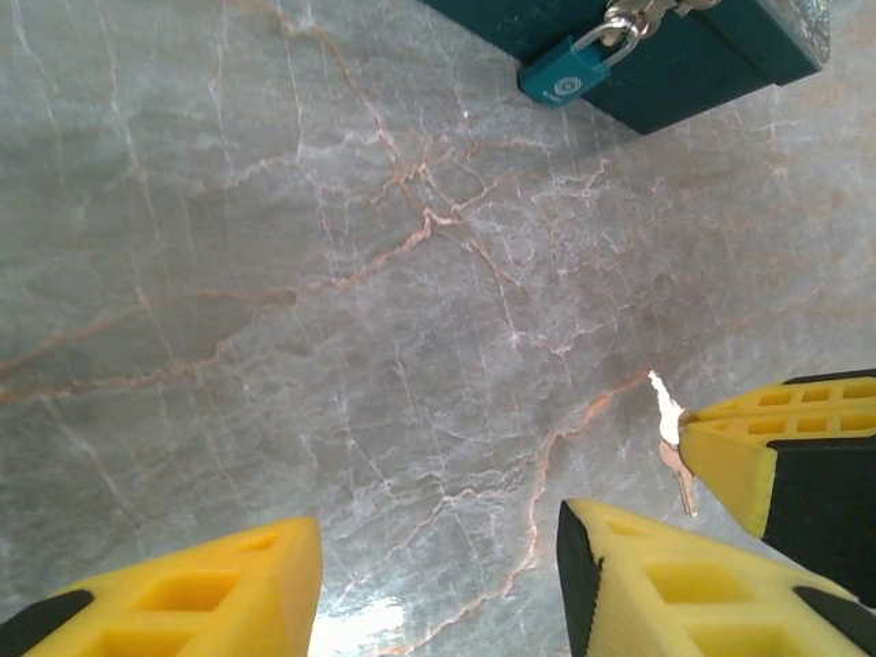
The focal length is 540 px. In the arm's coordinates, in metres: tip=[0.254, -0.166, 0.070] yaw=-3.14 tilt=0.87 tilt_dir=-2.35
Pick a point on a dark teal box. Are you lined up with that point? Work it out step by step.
Dark teal box: pixel (685, 60)
Where the gripper would land if lowered vertically: (292, 486)
Gap right in the image ≈ 0.132 m
Gap up in the image ≈ 0.148 m
Image right, in the arm's axes = (cos(yaw), sin(yaw)) = (cos(-3.14), sin(-3.14)) = (-1.000, -0.002)
Image up, in the arm's axes = (-sin(yaw), cos(yaw)) = (0.002, -1.000)
Move = gap right * image right + gap up * image up = 0.132 * (-1.000, -0.002) + 0.148 * (0.002, -1.000) = (-0.132, -0.148) m
Target = tip + move = (0.254, -0.166) + (-0.132, -0.148) = (0.122, -0.314) m
Distance to move = sqrt((-0.132)^2 + (-0.148)^2) = 0.198 m
Lined up (within 0.02 m)? 0.198 >= 0.02, so no
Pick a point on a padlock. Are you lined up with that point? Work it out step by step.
Padlock: pixel (575, 71)
Where the gripper would land if lowered vertically: (292, 486)
Gap right in the image ≈ 0.094 m
Gap up in the image ≈ 0.140 m
Image right, in the arm's axes = (cos(yaw), sin(yaw)) = (cos(-3.14), sin(-3.14)) = (-1.000, -0.002)
Image up, in the arm's axes = (-sin(yaw), cos(yaw)) = (0.002, -1.000)
Move = gap right * image right + gap up * image up = 0.094 * (-1.000, -0.002) + 0.140 * (0.002, -1.000) = (-0.094, -0.140) m
Target = tip + move = (0.254, -0.166) + (-0.094, -0.140) = (0.160, -0.306) m
Distance to move = sqrt((-0.094)^2 + (-0.140)^2) = 0.169 m
Lined up (within 0.02 m)? 0.169 >= 0.02, so no
